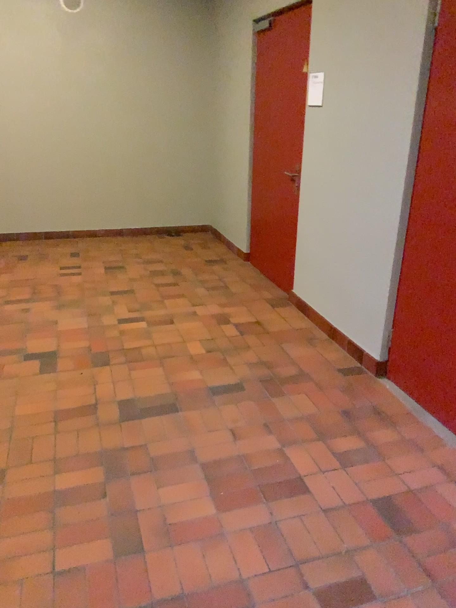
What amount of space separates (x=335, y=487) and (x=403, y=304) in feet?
3.73

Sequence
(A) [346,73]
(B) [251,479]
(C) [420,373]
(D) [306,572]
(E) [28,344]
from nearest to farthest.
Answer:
(D) [306,572]
(B) [251,479]
(C) [420,373]
(A) [346,73]
(E) [28,344]

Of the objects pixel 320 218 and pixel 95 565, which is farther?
pixel 320 218

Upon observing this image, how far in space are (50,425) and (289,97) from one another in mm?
3004

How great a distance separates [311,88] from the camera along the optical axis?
3.47m

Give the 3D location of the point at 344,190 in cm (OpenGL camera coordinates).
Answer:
(75, 69, -323)

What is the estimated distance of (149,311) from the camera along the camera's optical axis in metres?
3.89

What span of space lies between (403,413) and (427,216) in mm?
1028

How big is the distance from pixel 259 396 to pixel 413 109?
1686 mm

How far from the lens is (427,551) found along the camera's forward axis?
1828 mm

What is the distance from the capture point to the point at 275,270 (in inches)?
178

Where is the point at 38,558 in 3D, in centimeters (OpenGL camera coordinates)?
(-66, -91, -176)

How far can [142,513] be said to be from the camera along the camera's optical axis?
6.45 ft

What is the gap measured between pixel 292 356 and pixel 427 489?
128cm

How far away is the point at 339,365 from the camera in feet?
10.3

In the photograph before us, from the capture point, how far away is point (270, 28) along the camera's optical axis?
13.6 ft

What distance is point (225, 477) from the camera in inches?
85.5

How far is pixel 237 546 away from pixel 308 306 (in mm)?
2323

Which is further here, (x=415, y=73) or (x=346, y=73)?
(x=346, y=73)

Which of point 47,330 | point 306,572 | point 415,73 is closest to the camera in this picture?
point 306,572

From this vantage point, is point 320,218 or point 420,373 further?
point 320,218

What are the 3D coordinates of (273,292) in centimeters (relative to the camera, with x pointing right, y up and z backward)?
(40, 5, -437)

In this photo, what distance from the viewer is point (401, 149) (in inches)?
103
